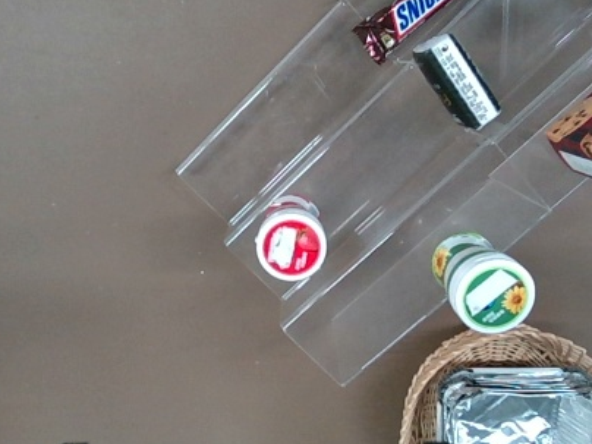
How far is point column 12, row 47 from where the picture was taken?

21.8 inches

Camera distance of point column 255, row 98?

22.1 inches

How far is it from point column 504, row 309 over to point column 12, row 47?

19.2 inches

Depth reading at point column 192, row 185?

23.0 inches

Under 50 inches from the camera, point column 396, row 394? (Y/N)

Y

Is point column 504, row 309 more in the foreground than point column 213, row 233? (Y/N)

Y

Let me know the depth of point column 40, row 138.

22.6 inches

